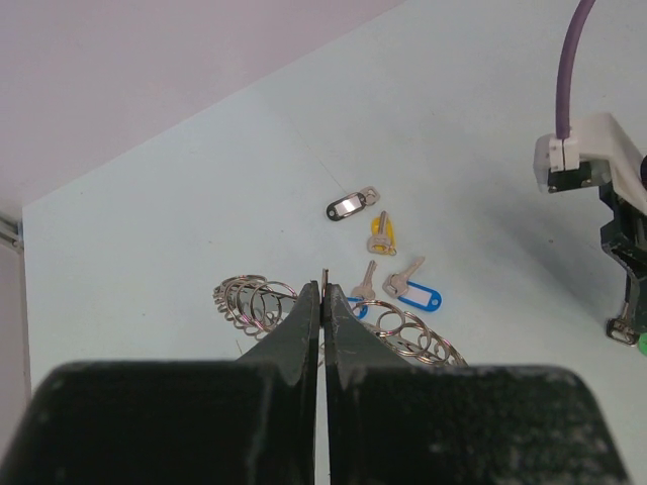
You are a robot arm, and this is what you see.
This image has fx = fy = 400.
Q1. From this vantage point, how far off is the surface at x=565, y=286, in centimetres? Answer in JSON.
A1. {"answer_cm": 37.0}

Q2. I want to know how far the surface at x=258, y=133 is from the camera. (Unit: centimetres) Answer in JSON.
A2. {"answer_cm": 56.3}

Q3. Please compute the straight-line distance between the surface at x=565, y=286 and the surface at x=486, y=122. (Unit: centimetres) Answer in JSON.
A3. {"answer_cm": 22.3}

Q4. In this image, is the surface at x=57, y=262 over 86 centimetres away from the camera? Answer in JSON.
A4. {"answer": false}

